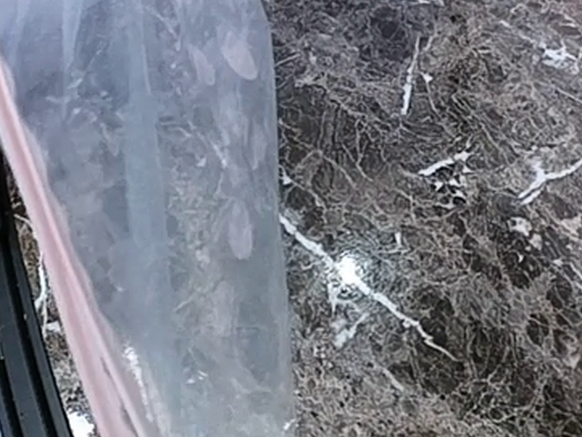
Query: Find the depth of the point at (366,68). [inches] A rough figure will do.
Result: 17 in.
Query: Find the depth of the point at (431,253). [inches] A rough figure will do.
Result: 14 in.
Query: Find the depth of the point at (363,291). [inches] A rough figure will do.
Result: 14 in.
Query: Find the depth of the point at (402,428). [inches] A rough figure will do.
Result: 12 in.
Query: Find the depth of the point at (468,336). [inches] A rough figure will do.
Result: 12 in.
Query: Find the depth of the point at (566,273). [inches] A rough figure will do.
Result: 13 in.
